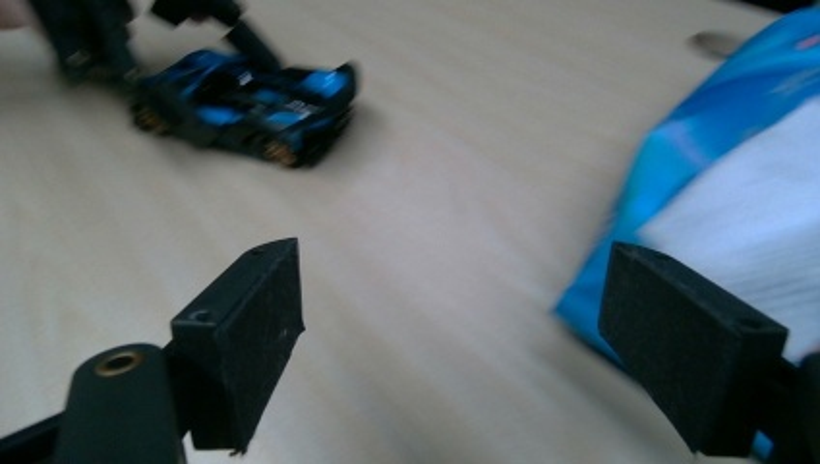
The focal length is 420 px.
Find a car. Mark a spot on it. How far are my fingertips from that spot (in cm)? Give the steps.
Where the fingertips would meet: pixel (442, 256), depth ~ 11.2 cm
Car: pixel (269, 115), depth ~ 23.0 cm
Ahead = object depth - fingertip depth = 23.0 - 11.2 = 11.8 cm
Right of the fingertips ~ -8.5 cm
Down from the fingertips ~ -7.1 cm
Total distance = sqrt(ahead**2 + right**2 + down**2) = sqrt(11.8**2 + (-8.5)**2 + (-7.1)**2) = 16.2 cm
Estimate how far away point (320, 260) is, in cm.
20.2
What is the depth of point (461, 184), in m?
0.23
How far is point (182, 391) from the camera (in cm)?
6.6
